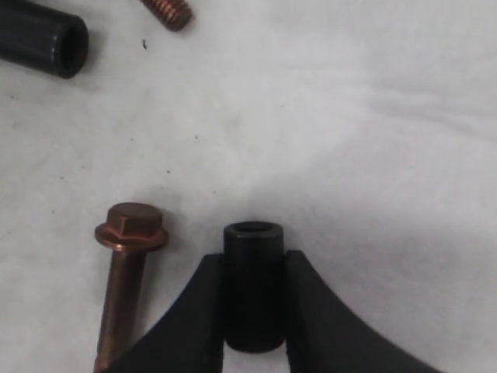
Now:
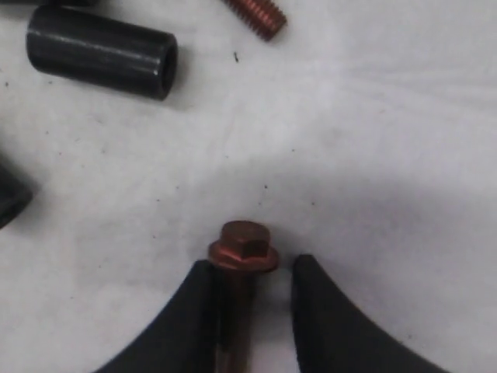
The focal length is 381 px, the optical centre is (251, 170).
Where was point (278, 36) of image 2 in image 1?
[185, 28]
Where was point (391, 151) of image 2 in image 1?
[291, 145]
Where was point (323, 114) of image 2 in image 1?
[226, 105]
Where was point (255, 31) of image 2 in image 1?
[164, 22]
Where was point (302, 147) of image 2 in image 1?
[205, 135]
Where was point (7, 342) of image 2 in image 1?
out of view
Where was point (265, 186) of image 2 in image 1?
[168, 171]
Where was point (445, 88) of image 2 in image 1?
[342, 87]
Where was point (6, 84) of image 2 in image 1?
out of view
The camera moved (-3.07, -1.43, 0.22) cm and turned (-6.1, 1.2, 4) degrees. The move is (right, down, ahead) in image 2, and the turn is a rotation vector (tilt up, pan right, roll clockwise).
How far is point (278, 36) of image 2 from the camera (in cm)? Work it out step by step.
Same point in image 1: (185, 28)
Lens distortion: small
Corrected for the turn = (185, 28) rotated by (6.1, -1.2, -4) degrees = (162, -15)
Parallax in x = 162 - 278 = -116 px
Pixels from centre = 162 - 251 = -89 px
Depth = (focal length × move right - pixels from centre × move ahead) / parallax = (381 × (-3.07) - (-89) × 0.22) / (-116) = (-1169.67 - (-19.58)) / (-116) = -1150.09 / (-116) = 9.9 cm
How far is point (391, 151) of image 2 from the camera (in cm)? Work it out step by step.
Same point in image 1: (291, 145)
Lens distortion: small
Corrected for the turn = (291, 145) rotated by (6.1, -1.2, -4) degrees = (280, 101)
Parallax in x = 280 - 391 = -111 px
Pixels from centre = 280 - 251 = 29 px
Depth = (focal length × move right - pixels from centre × move ahead) / parallax = (381 × (-3.07) - 29 × 0.22) / (-111) = (-1169.67 - 6.38) / (-111) = -1176.05 / (-111) = 10.6 cm
